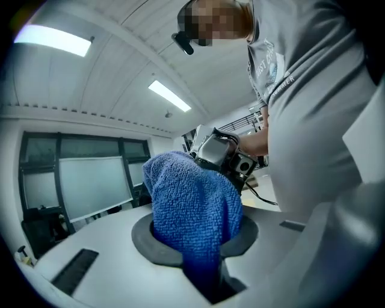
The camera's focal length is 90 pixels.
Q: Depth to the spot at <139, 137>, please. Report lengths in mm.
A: 2822 mm
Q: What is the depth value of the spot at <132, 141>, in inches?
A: 110.1 in
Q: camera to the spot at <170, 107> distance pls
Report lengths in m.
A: 2.418 m
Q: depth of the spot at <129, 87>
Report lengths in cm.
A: 133.5 cm
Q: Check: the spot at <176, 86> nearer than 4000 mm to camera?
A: yes
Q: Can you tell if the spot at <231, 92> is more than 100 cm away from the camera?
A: yes
